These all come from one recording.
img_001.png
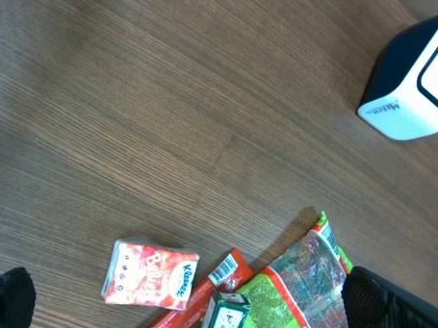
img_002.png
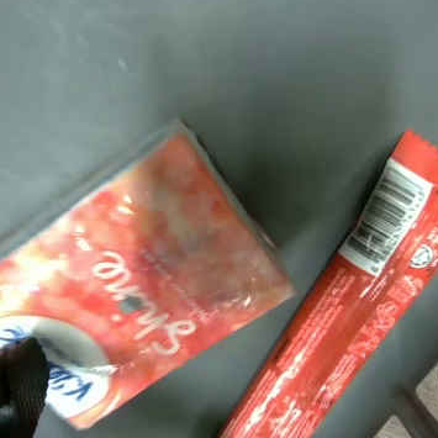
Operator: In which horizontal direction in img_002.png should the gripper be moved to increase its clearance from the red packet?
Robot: left
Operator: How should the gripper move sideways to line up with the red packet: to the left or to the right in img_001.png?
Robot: left
